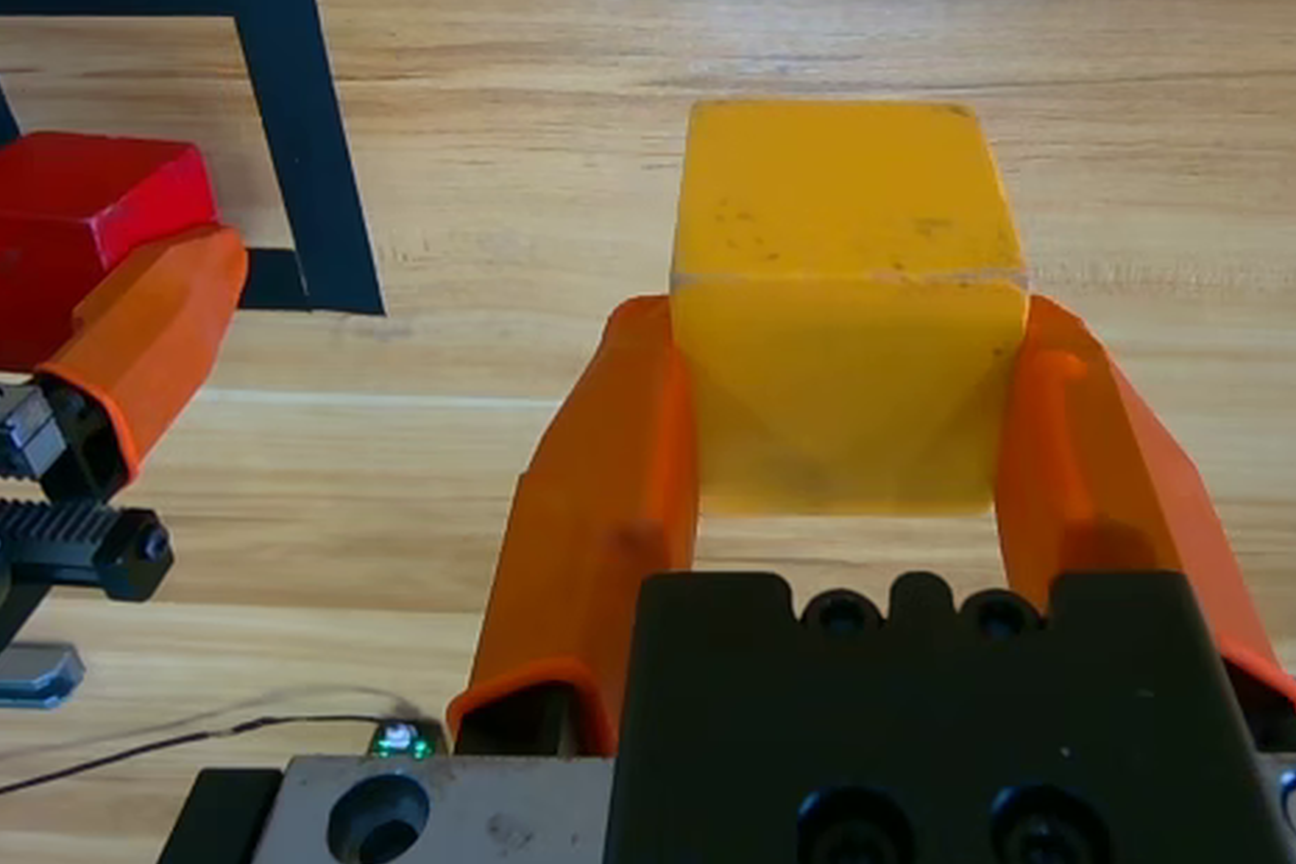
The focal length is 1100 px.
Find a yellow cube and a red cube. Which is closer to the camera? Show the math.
Yellow cube: pixel (848, 271), depth ≈ 12.5 cm
Red cube: pixel (20, 235), depth ≈ 21.7 cm
Comparison: 12.5 < 21.7
Answer: yellow cube
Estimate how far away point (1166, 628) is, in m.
0.08
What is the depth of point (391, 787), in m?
0.08
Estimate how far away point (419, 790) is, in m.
0.08
